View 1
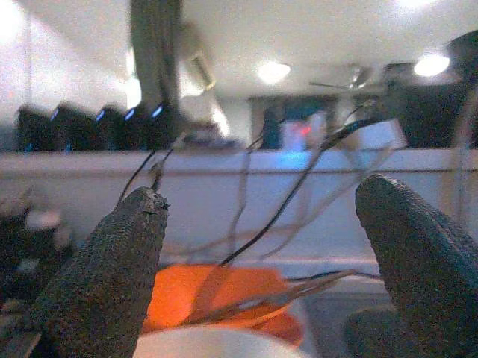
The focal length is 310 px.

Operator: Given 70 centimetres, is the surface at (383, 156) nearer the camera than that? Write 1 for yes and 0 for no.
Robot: 1
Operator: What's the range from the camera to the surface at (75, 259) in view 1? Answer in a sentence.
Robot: The surface at (75, 259) in view 1 is at a depth of 6.6 centimetres.
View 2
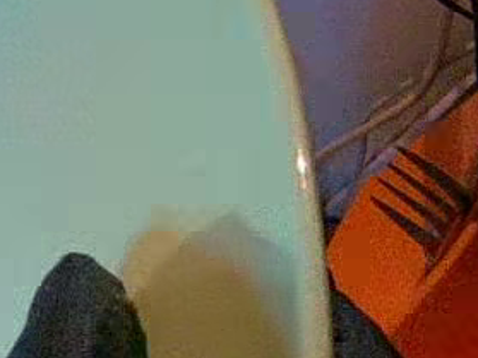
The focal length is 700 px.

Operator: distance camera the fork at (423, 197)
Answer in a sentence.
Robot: In this image, the depth of the fork at (423, 197) is roughly 36.4 centimetres.
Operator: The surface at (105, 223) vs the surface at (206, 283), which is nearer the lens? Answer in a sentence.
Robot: For the surface at (105, 223) versus the surface at (206, 283), closer to the camera is the surface at (206, 283).
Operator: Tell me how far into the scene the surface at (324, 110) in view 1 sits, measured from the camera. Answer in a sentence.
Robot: The estimated depth of the surface at (324, 110) in view 1 from the camera is 56.0 centimetres.
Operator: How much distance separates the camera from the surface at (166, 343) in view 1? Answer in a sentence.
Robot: Seen from the camera, the surface at (166, 343) in view 1 lies at a depth of 22.8 centimetres.
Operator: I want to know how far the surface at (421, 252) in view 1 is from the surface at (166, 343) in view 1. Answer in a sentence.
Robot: In the real scene, the surface at (421, 252) in view 1 and the surface at (166, 343) in view 1 are separated by 21.6 centimetres, point to point.
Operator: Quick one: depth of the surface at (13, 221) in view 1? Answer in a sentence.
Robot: From the lens, the surface at (13, 221) in view 1 is about 49.2 centimetres away.
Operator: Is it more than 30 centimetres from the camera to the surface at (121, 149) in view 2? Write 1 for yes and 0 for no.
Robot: 0
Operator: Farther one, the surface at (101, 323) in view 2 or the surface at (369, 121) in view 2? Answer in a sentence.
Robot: Ranking the surface at (101, 323) in view 2 and the surface at (369, 121) in view 2 by depth, the farther comes out as the surface at (369, 121) in view 2.
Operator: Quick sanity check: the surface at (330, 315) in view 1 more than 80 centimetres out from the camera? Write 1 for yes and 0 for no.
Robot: 0
